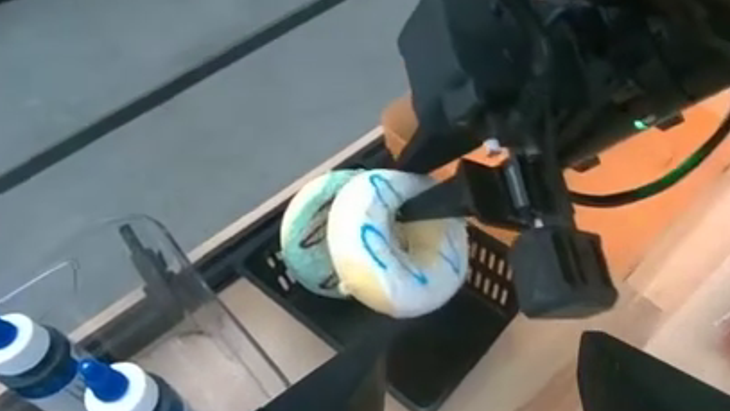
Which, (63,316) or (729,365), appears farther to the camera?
(63,316)

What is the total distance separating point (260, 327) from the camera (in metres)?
0.392

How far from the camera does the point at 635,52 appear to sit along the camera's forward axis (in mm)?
209

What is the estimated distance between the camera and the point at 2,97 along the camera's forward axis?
6.799ft

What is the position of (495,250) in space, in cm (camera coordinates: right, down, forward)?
(7.9, 2.7, 34.1)

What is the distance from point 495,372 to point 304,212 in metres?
0.154

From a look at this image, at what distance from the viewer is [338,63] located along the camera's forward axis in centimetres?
194.1

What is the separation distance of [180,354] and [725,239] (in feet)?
1.252

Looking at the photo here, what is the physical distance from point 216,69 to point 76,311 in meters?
1.729

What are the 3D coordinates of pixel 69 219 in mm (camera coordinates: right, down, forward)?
(-802, 44, 1694)

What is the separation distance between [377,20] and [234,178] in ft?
2.570

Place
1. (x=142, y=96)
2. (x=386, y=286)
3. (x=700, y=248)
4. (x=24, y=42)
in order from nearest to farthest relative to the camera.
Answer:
1. (x=386, y=286)
2. (x=700, y=248)
3. (x=142, y=96)
4. (x=24, y=42)

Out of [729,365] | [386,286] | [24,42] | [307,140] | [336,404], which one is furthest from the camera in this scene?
[24,42]

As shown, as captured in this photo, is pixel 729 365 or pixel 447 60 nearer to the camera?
pixel 447 60

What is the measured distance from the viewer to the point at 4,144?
192.4cm

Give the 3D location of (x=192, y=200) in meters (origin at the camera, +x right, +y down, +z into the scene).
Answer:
(-0.466, -0.011, 1.669)

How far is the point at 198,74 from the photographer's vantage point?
2011mm

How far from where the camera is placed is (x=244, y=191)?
1.660 meters

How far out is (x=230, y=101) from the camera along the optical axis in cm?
190.5

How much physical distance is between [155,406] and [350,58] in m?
1.769

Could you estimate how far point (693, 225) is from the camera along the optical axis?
394mm

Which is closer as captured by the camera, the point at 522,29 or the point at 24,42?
the point at 522,29

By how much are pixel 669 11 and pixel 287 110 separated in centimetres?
169.1
